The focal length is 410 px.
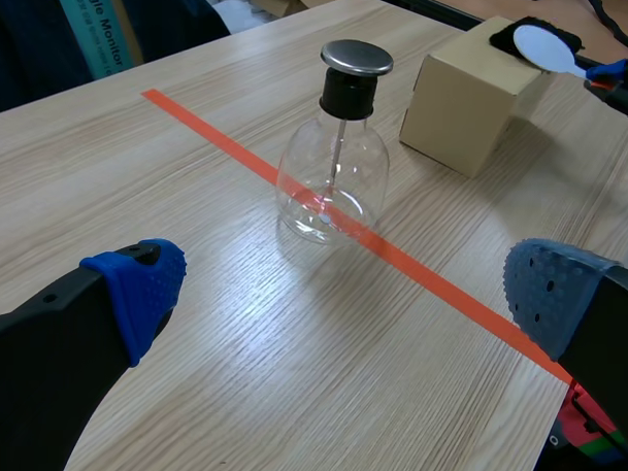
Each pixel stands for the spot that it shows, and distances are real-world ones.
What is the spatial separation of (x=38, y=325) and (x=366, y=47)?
0.887 feet

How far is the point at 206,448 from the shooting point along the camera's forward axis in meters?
0.243

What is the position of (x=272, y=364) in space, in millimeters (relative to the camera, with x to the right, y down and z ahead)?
(-29, 90, 282)

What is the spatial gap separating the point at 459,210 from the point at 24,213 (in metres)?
0.403

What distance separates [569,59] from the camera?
418 millimetres

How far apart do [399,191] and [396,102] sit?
17.4 cm

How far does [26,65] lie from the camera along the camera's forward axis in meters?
0.480

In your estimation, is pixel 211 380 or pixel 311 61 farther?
pixel 311 61

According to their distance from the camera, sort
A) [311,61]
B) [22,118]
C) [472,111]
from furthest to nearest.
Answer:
1. [311,61]
2. [22,118]
3. [472,111]

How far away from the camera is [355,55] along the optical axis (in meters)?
0.269

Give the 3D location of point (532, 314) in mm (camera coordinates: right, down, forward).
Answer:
(51, 19, 94)

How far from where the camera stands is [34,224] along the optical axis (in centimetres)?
34.7

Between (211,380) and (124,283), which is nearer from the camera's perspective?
(124,283)

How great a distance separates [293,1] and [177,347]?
7.379 ft

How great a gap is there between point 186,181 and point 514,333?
0.321 metres

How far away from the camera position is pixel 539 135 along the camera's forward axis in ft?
1.670

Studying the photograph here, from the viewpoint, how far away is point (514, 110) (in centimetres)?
39.2

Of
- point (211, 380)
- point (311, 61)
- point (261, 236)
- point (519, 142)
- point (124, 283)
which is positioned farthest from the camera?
point (311, 61)

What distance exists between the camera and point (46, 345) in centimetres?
6.8

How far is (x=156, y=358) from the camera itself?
27.7cm

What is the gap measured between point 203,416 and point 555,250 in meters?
0.237

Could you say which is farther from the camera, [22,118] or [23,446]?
[22,118]

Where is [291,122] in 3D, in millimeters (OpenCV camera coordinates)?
(-27, -134, 480)
